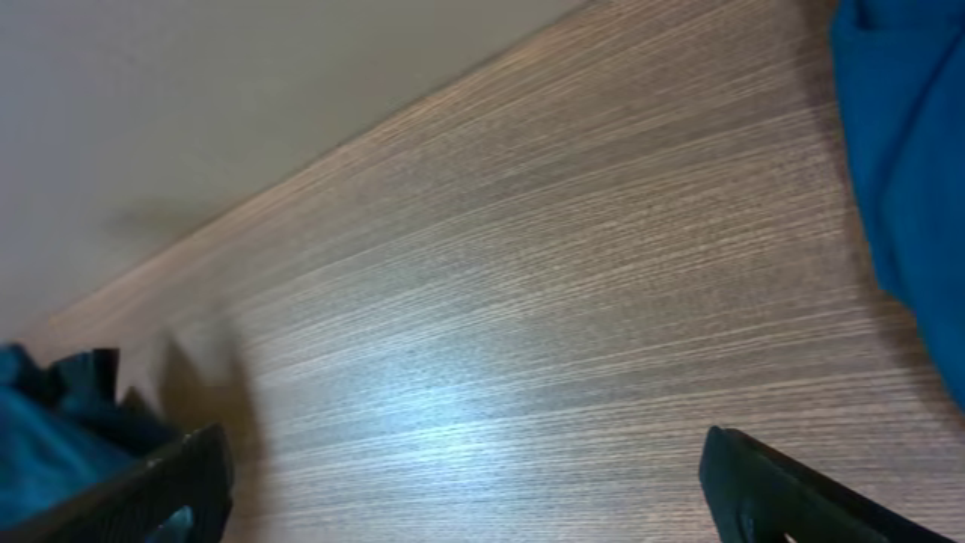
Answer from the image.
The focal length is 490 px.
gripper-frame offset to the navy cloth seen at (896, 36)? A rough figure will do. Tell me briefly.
Move 7 inches right, 3 inches up and 6 inches forward.
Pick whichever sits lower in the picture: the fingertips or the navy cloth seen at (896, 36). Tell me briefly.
In the picture, the fingertips appear lower than the navy cloth seen at (896, 36).
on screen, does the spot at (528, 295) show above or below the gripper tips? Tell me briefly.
The spot at (528, 295) appears above the gripper tips in the photo.
